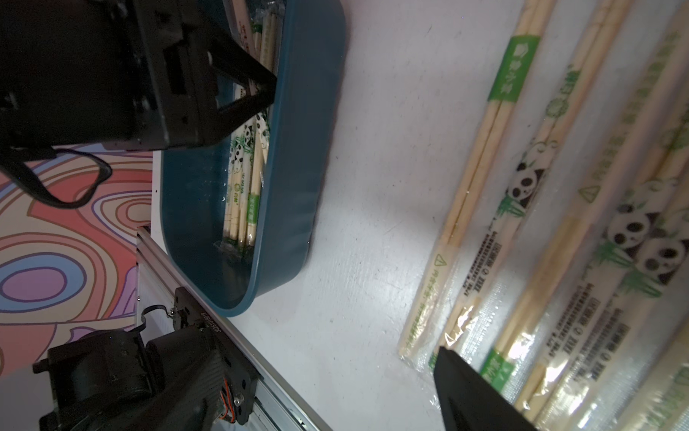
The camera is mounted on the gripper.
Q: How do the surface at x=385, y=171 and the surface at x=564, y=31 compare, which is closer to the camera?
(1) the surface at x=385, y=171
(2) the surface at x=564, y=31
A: 2
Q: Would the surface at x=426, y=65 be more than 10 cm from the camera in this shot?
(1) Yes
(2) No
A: 1
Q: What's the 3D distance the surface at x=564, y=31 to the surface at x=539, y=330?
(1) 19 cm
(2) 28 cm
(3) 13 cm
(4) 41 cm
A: 3
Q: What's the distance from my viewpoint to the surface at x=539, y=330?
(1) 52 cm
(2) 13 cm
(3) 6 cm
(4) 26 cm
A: 2
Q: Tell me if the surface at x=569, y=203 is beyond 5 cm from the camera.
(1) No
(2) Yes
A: 2
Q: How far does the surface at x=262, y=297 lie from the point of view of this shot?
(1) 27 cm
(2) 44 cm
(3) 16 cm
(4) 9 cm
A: 1
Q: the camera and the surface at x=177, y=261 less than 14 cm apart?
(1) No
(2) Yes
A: 1
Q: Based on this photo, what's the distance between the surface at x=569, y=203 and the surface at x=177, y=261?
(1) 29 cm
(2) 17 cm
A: 1
